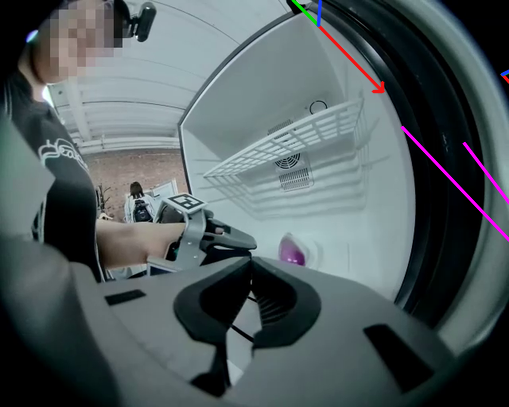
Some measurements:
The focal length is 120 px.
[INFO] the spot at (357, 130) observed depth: 164 mm
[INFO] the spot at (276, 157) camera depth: 316 mm
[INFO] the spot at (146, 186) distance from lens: 2000 mm
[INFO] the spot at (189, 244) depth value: 150 mm
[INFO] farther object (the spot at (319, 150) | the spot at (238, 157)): the spot at (319, 150)
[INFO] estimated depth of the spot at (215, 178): 347 mm
